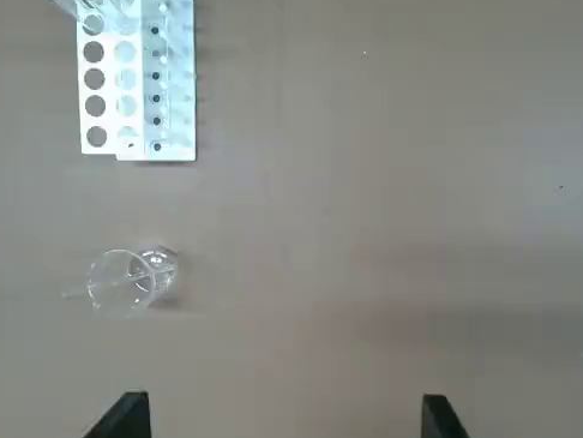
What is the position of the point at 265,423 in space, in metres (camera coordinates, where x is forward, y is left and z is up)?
(0.615, 0.035, -0.277)

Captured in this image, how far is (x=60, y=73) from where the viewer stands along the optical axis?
62.1 centimetres

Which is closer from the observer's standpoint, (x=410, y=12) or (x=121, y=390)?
(x=410, y=12)

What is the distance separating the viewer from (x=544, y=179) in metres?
0.58

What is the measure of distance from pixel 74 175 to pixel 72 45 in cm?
16.5

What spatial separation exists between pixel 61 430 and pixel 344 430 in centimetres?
39.1

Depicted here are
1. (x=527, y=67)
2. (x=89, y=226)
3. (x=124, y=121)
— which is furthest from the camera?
(x=89, y=226)

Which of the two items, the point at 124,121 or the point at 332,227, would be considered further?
the point at 332,227

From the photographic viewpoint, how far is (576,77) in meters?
0.57

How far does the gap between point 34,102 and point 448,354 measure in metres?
0.63

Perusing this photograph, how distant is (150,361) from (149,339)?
3.2 centimetres

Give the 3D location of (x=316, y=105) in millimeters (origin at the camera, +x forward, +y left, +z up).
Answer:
(599, -32, 143)

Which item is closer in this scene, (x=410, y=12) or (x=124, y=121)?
(x=124, y=121)

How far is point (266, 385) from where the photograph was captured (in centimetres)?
61.4

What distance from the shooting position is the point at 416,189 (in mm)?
593

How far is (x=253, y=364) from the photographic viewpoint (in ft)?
2.02

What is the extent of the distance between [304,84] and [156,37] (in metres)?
0.19

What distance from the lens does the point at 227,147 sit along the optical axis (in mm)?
608

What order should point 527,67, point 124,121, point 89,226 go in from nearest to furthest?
point 124,121
point 527,67
point 89,226

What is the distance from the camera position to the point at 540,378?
1.929 feet

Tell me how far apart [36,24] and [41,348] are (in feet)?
1.39

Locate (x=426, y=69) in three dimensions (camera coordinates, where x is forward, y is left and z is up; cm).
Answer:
(58.8, -17.0, 18.8)

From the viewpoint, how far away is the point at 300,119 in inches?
23.65
